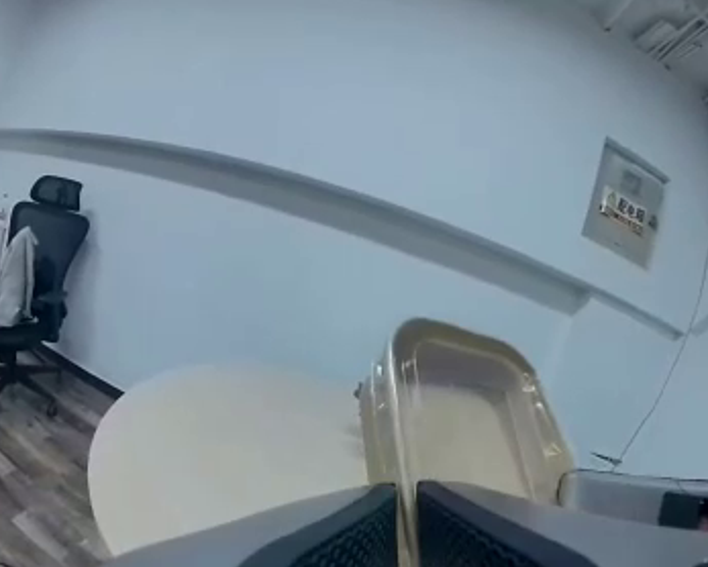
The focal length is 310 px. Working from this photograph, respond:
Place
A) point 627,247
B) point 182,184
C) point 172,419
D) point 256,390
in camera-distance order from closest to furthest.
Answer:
1. point 172,419
2. point 256,390
3. point 627,247
4. point 182,184

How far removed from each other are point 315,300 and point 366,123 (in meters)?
0.845

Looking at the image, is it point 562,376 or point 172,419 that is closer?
point 172,419

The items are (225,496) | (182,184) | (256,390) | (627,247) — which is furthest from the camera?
(182,184)

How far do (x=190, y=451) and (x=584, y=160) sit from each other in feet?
6.063

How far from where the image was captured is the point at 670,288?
118.0 centimetres

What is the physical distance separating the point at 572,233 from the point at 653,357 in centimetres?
89.7

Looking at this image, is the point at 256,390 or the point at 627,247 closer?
the point at 256,390

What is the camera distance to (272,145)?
4.523ft

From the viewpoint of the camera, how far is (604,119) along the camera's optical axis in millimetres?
1228

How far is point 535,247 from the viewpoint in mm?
1261

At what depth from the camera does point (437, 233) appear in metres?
1.443

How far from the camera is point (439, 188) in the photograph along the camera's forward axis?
130.5cm

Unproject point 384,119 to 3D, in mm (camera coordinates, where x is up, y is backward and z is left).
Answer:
(740, -1331, -121)

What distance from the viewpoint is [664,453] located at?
38.84 inches

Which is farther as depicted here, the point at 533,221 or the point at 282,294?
the point at 282,294

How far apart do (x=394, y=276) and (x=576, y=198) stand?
0.960m

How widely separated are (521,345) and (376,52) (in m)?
1.609

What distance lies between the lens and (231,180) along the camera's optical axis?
5.049 feet

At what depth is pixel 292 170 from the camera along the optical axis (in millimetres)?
1369

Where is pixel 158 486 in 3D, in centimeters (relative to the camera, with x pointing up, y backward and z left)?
(-28.8, -36.7, 30.6)

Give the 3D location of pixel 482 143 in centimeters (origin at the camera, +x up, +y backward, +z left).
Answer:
(65.0, -128.9, -55.9)

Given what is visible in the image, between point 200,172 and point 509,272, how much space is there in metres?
1.650
